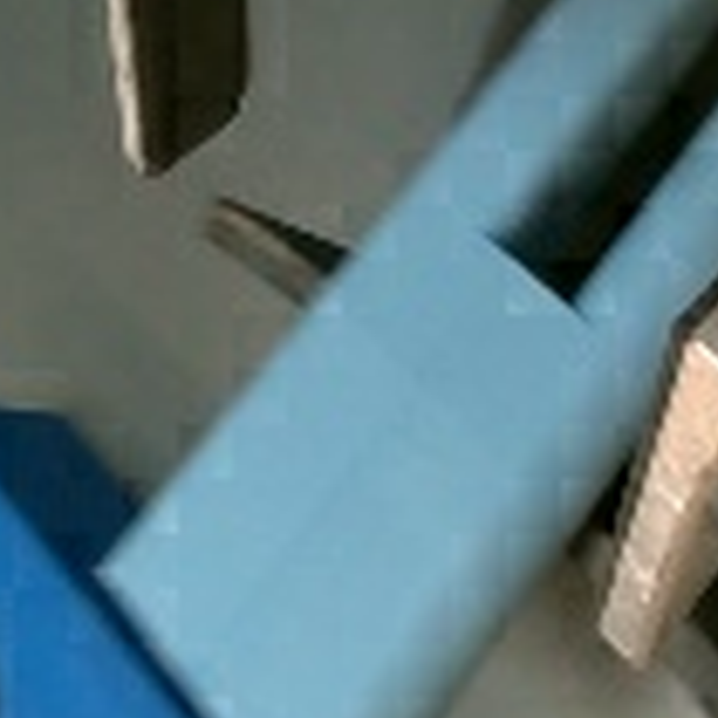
Camera-to-point at (331, 222) range? A rough figure will do. -> roughly 29 cm
Please tell me the depth of the point at (119, 461) as seen from the camera. A rough figure will do. -> roughly 32 cm
how about the point at (311, 256), is it farther than 10 cm from the camera -> yes
How much farther from the viewer is the point at (201, 345) than the point at (188, 700)? A rough figure will do. -> roughly 6 cm
Quick one: depth of the point at (434, 297)? A rough figure will do. -> roughly 18 cm
does the camera sit more than 24 cm from the point at (687, 646) -> no
What's the length of the vector from the point at (311, 256) to the point at (331, 222)? A rough figure will do. -> roughly 7 cm
